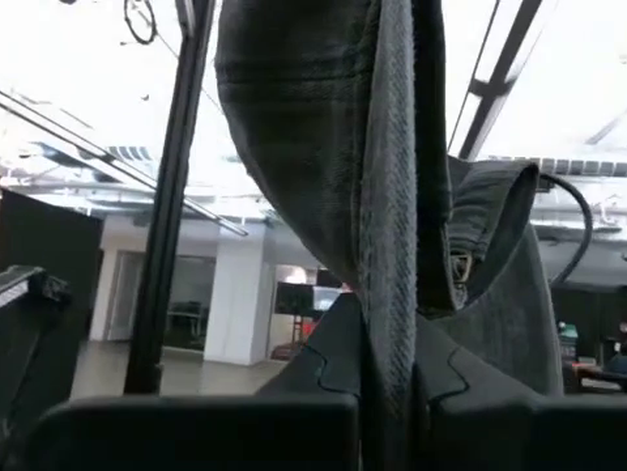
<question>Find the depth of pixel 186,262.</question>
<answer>16.7 feet</answer>
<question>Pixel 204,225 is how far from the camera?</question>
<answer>17.0 feet</answer>
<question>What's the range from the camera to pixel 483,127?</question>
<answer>7.6 feet</answer>
